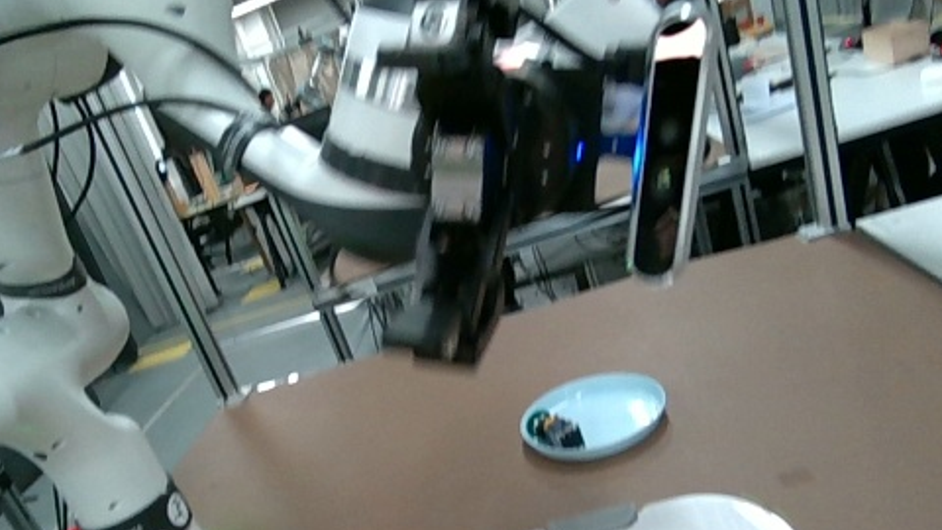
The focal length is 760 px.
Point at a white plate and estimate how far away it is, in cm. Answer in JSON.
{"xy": [617, 407], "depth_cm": 96.8}
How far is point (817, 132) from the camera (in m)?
1.30
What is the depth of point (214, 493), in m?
1.18
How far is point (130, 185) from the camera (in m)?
1.47
